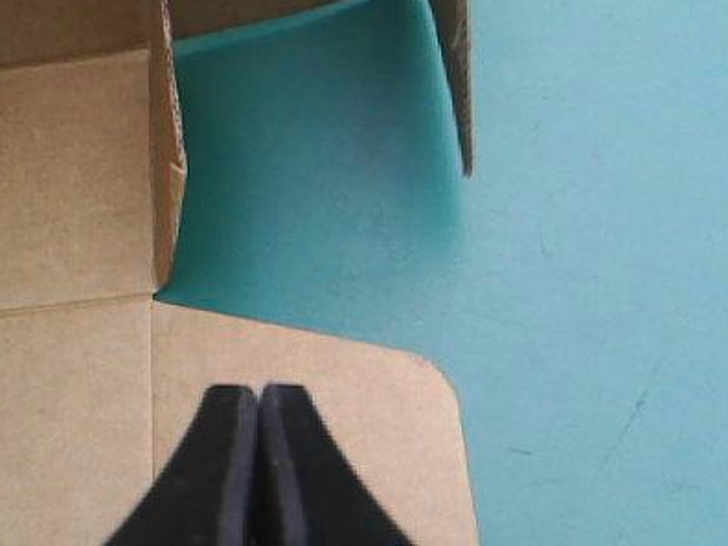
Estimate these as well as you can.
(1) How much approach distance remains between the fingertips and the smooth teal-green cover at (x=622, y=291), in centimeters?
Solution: ~15.7 cm
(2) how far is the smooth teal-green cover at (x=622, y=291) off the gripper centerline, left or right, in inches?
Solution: 4.6 in to the right
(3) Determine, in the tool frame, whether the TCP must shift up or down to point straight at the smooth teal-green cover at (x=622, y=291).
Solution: down
